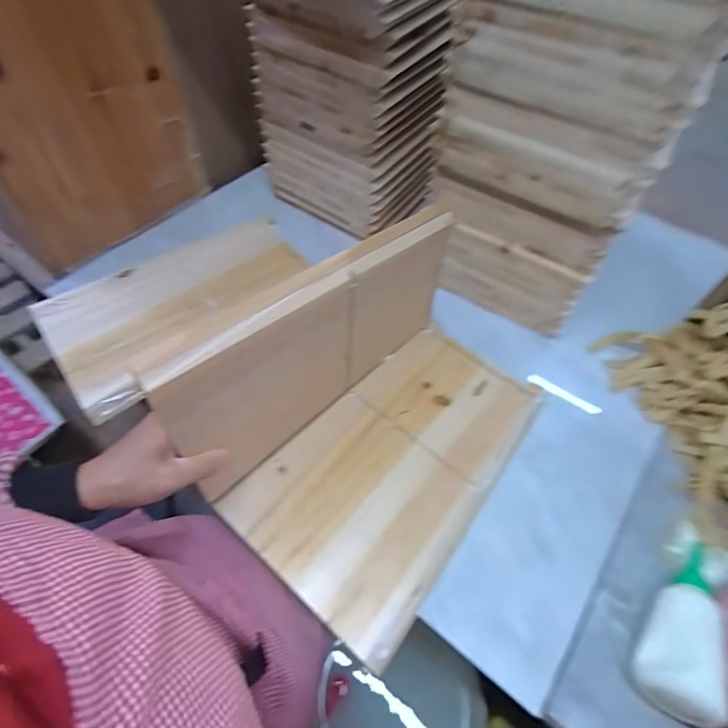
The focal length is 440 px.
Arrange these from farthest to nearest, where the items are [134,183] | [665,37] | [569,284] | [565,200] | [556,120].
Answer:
1. [134,183]
2. [569,284]
3. [565,200]
4. [556,120]
5. [665,37]

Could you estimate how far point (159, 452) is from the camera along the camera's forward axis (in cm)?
36.8

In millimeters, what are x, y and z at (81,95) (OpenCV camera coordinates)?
(-370, -352, 578)

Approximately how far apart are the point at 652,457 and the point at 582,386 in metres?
0.115

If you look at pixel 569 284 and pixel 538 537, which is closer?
pixel 538 537

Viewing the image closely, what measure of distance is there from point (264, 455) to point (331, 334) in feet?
0.519

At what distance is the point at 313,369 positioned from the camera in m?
0.470

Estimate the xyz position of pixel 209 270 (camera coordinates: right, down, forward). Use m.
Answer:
(-0.238, -0.145, 0.680)

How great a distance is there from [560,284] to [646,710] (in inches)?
17.75

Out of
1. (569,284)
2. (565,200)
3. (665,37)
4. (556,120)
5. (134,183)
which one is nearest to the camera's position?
(665,37)

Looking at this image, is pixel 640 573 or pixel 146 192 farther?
pixel 146 192

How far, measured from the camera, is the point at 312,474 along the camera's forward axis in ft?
1.602

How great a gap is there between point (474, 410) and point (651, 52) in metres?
0.375

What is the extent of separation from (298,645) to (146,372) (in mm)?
386

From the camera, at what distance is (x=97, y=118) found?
61.7 cm

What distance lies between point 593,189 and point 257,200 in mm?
551

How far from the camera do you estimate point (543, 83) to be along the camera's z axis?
0.428 m

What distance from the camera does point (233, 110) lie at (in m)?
0.798

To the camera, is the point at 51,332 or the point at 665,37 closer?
the point at 665,37

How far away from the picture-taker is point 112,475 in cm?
35.4

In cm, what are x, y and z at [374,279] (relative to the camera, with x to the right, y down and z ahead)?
(1.1, -8.4, 43.9)

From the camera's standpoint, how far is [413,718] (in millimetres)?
675

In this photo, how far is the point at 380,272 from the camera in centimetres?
43.8
